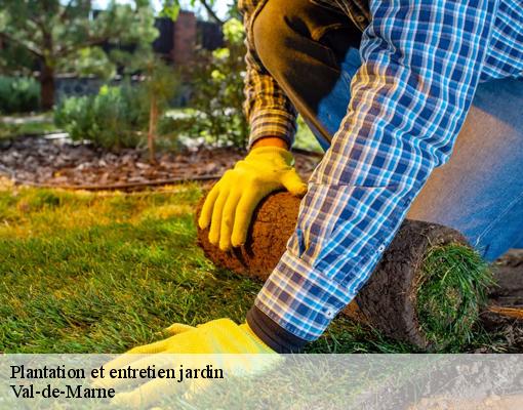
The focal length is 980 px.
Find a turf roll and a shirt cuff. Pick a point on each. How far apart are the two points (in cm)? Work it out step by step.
Turf roll: at (397, 287), depth ≈ 143.9 cm
Shirt cuff: at (302, 298), depth ≈ 130.5 cm
Difference across the image ≈ 14.5 cm
Depth difference = 143.9 − 130.5 = 13.4 cm
Straight-line distance = √(difference across the image² + depth difference²) = √(14.5² + 13.4²) = 19.7 cm
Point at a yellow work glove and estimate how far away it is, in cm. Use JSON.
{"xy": [190, 358], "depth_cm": 133.2}
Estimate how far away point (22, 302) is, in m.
1.630
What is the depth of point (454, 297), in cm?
147.0
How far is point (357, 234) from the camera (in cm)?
130.1
